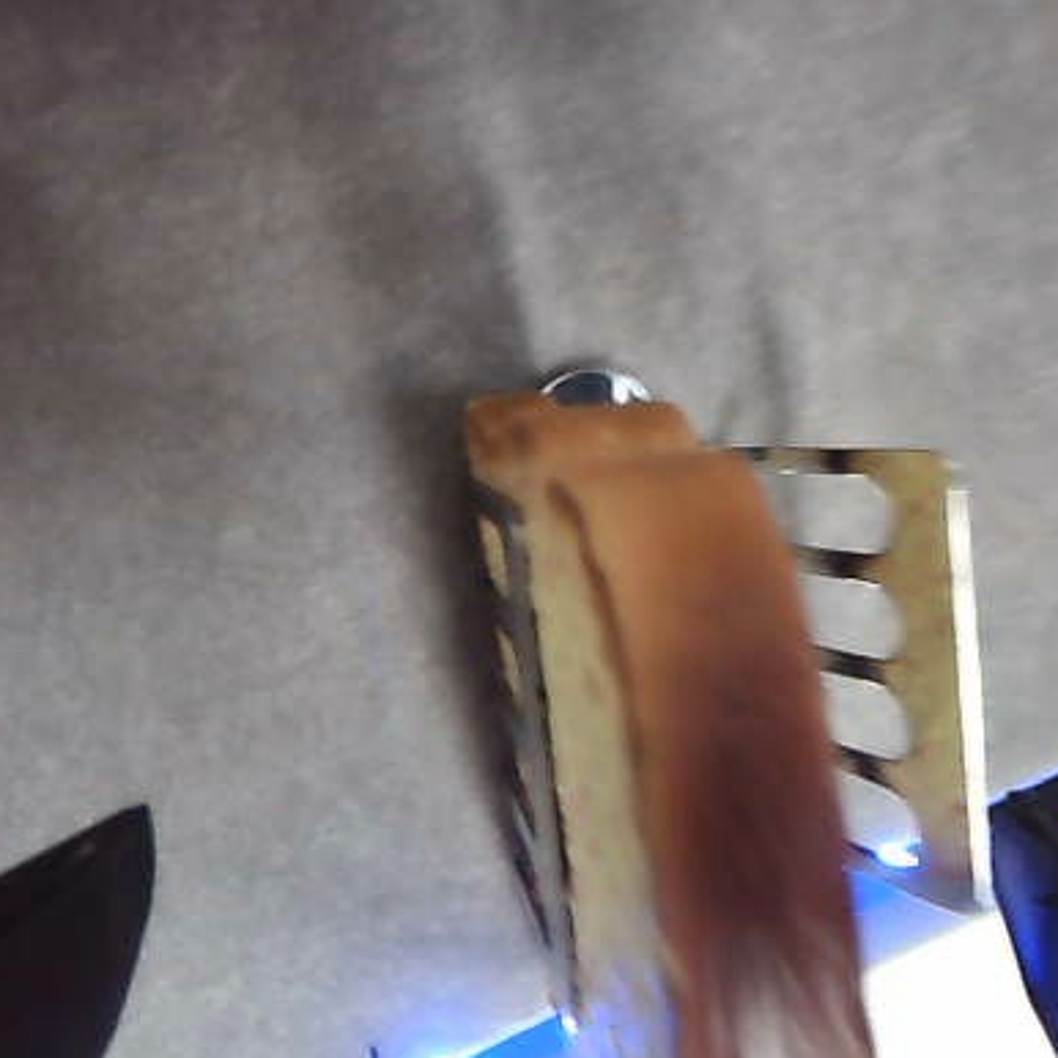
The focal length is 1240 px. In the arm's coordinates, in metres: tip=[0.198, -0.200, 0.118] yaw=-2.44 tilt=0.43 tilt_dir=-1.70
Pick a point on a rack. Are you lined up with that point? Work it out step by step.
Rack: at (892, 650)
Going straight down, the gripper lands at: (576, 839)
Gap right in the image ≈ 0.087 m
Gap up in the image ≈ 0.007 m
Image right, in the arm's axes = (cos(yaw), sin(yaw)) = (cos(-2.44), sin(-2.44)) = (-0.764, -0.645)
Image up, in the arm's axes = (-sin(yaw), cos(yaw)) = (0.645, -0.764)
Move = gap right × image right + gap up × image up = 0.087 × (-0.764, -0.645) + 0.007 × (0.645, -0.764) = (-0.062, -0.061) m
New position = tip + move = (0.198, -0.200) + (-0.062, -0.061) = (0.136, -0.261) m
Length of the move = √((-0.062)² + (-0.061)²) = 0.087 m
Lined up (within 0.02 m)? 0.087 ≥ 0.02, so no
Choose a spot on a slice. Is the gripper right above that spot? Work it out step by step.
Slice: at (694, 837)
Going straight down, the gripper lands at: (576, 839)
Gap right in the image ≈ 0.000 m
Gap up in the image ≈ 0.008 m
Image right, in the arm's axes = (cos(yaw), sin(yaw)) = (cos(-2.44), sin(-2.44)) = (-0.764, -0.645)
Image up, in the arm's axes = (-sin(yaw), cos(yaw)) = (0.645, -0.764)
Move = gap right × image right + gap up × image up = 0.000 × (-0.764, -0.645) + 0.008 × (0.645, -0.764) = (0.005, -0.006) m
New position = tip + move = (0.198, -0.200) + (0.005, -0.006) = (0.203, -0.206) m
Length of the move = √(0.005² + (-0.006)²) = 0.008 m
Lined up (within 0.02 m)? 0.008 < 0.02, so yes
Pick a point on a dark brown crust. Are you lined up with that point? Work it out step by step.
Dark brown crust: at (705, 752)
Going straight down, the gripper lands at: (576, 839)
Gap right in the image ≈ 0.001 m
Gap up in the image ≈ 0.015 m
Image right, in the arm's axes = (cos(yaw), sin(yaw)) = (cos(-2.44), sin(-2.44)) = (-0.764, -0.645)
Image up, in the arm's axes = (-sin(yaw), cos(yaw)) = (0.645, -0.764)
Move = gap right × image right + gap up × image up = 0.001 × (-0.764, -0.645) + 0.015 × (0.645, -0.764) = (0.009, -0.012) m
New position = tip + move = (0.198, -0.200) + (0.009, -0.012) = (0.207, -0.212) m
Length of the move = √(0.009² + (-0.012)²) = 0.015 m
Lined up (within 0.02 m)? 0.015 < 0.02, so yes
